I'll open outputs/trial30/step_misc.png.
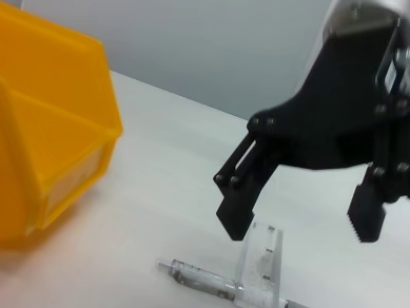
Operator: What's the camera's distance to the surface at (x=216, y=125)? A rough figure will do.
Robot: around 77 centimeters
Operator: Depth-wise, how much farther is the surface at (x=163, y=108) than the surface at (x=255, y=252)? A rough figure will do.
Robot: around 24 centimeters
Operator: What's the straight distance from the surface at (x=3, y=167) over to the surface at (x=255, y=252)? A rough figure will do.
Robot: around 22 centimeters
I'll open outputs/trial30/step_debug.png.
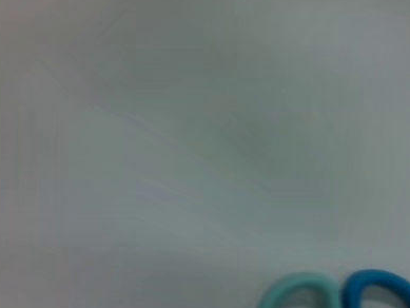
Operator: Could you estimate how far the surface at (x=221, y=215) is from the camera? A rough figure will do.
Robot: around 19 centimeters
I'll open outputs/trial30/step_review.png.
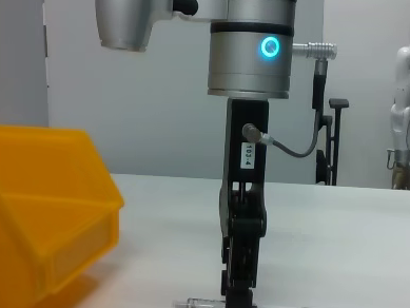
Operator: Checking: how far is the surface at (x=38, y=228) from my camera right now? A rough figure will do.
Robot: around 56 centimeters
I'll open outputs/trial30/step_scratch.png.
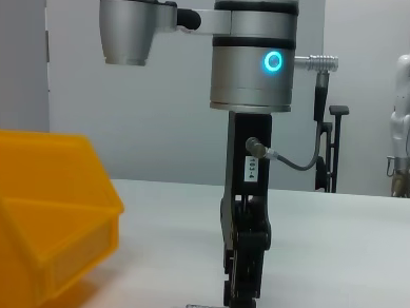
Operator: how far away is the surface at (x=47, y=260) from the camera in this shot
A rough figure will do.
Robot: around 43 centimeters
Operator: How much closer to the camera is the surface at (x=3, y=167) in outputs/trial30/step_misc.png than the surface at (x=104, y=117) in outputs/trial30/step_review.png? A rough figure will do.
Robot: 57 centimeters
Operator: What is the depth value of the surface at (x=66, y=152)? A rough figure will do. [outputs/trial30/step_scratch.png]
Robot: around 55 centimeters
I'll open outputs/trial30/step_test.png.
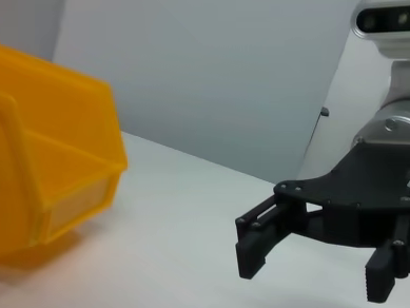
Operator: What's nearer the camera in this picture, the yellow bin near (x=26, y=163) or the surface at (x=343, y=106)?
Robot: the yellow bin near (x=26, y=163)
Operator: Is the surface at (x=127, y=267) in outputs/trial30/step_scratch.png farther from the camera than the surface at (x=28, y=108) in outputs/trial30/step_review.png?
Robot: no
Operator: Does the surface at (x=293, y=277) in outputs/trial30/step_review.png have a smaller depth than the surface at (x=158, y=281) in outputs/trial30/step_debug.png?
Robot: no
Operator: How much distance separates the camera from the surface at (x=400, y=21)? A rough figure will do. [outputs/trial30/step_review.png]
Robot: around 257 centimeters
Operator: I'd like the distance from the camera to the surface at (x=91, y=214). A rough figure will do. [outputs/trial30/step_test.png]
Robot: around 49 centimeters
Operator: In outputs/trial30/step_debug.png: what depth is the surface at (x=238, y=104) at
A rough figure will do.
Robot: around 20 centimeters
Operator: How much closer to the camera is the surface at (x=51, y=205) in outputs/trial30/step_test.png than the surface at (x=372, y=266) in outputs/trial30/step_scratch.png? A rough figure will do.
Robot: 18 centimeters
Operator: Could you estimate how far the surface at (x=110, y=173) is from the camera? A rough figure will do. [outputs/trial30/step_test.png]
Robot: around 50 centimeters
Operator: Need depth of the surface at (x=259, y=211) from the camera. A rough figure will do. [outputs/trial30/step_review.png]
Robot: around 41 centimeters
